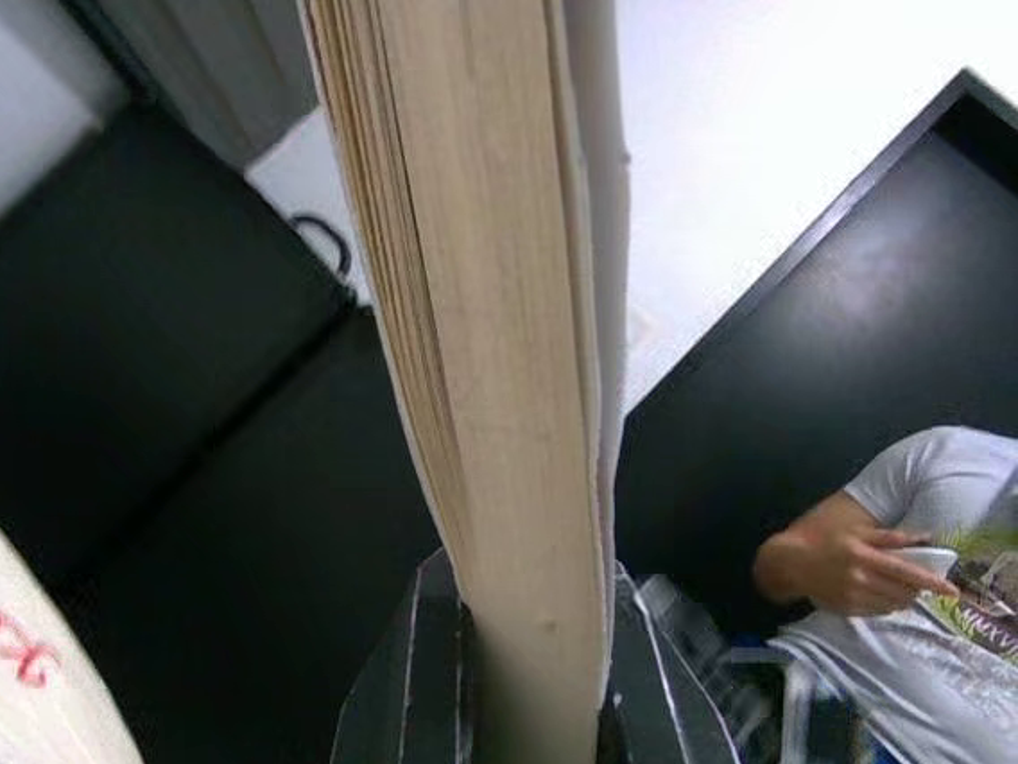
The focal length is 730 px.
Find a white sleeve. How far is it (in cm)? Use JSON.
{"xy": [884, 488], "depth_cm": 89.7}
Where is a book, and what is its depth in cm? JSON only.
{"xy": [474, 112], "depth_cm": 6.2}
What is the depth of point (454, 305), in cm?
6.8
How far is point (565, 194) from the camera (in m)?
0.062
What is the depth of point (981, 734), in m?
0.817
